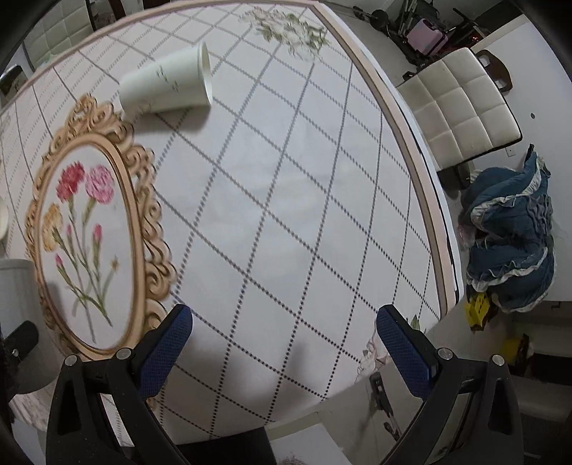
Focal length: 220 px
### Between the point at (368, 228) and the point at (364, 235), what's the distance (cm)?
1.0 cm

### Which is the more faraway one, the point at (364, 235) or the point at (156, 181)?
the point at (364, 235)

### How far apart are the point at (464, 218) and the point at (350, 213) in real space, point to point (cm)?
168.6 cm

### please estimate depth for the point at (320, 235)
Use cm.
22.0 cm

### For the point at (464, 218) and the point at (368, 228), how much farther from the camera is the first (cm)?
102.5 cm

